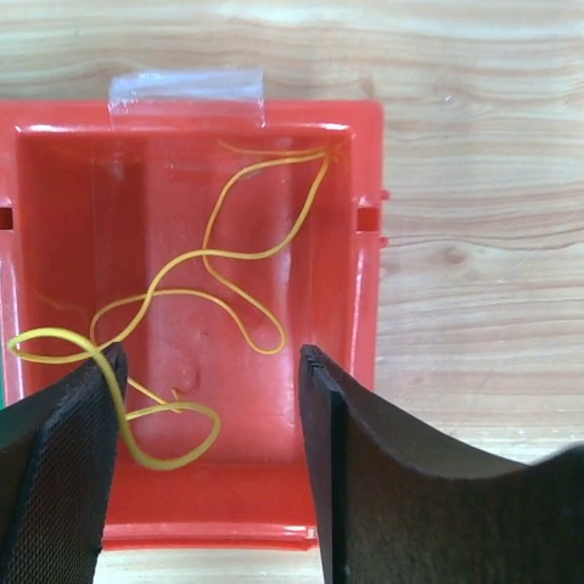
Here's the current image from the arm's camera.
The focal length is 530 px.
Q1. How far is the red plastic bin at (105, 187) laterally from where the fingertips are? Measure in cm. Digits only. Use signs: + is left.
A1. 5.2

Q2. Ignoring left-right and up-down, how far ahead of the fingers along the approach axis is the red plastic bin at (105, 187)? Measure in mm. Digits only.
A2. 102

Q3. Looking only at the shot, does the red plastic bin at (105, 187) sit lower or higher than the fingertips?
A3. higher

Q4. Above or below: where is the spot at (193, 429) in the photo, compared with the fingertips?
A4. below

